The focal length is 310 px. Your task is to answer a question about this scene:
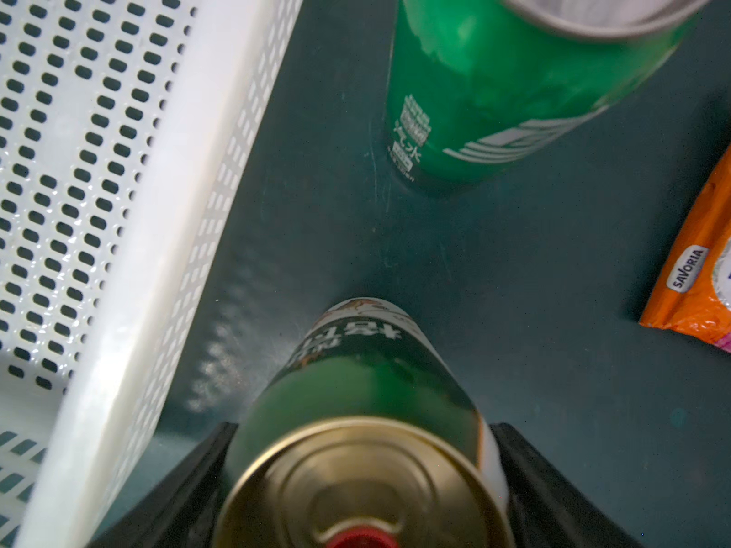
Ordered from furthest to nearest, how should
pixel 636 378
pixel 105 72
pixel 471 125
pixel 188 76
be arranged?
pixel 636 378
pixel 105 72
pixel 471 125
pixel 188 76

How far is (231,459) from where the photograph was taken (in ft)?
0.22

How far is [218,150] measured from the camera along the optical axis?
0.220 feet

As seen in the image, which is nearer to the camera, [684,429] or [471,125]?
[471,125]

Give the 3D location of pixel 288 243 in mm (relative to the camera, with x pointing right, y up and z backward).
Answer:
(-43, 16, -169)

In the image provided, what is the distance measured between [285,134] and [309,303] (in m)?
0.09

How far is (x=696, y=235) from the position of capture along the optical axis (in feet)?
0.53

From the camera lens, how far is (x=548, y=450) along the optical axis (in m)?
0.18

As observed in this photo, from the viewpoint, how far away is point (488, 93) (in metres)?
0.07

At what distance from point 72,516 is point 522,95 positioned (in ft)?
0.44

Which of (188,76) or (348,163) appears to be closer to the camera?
(188,76)

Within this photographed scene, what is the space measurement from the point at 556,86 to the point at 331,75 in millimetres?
133

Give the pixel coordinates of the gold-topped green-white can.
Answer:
(360, 473)

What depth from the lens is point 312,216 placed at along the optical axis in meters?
0.17

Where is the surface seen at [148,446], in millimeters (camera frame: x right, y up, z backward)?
(-121, -90, -168)

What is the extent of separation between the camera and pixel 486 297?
0.574ft

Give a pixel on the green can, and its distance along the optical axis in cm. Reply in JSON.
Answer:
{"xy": [479, 94], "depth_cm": 7.3}

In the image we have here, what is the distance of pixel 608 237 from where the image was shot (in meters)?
0.18

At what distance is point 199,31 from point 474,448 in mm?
103
